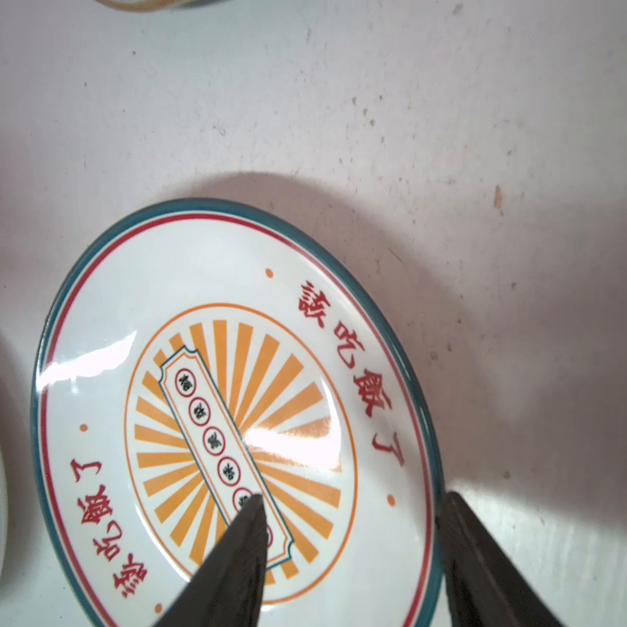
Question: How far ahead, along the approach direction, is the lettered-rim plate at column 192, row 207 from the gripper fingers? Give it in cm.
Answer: 8.0 centimeters along the approach axis.

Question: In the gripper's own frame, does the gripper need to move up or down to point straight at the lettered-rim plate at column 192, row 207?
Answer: You'd move up.

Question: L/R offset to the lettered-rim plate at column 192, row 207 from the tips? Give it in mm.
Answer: Around 69 millimeters left.

